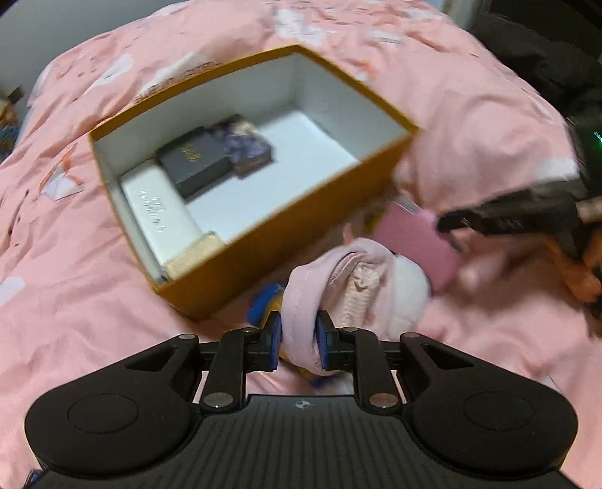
I'm checking: the spot at pixel x=199, y=150 further than 20 cm from the camera? True or false?

True

Distance of the spot at pixel x=203, y=85 from camera < 67 cm? True or false?

True

Can you tell how far the spot at pixel x=251, y=85 is from the camera?

33 cm

How far back from the lens is the spot at pixel x=505, y=106?

27 cm

Quick one: depth of the spot at pixel x=374, y=110?

30 cm

So how far is the spot at pixel x=374, y=110 from the spot at pixel x=251, y=85?

17 cm

How far away from the viewer does the spot at pixel x=251, y=284 sit?

29 cm

